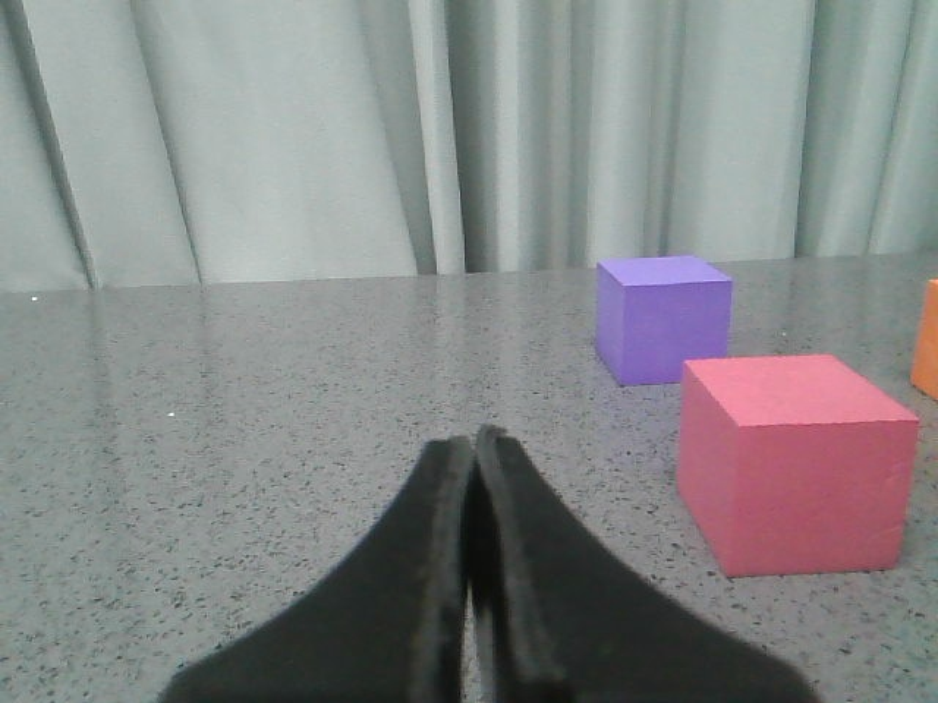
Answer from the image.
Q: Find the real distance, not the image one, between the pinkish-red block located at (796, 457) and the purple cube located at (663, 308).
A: 16.6cm
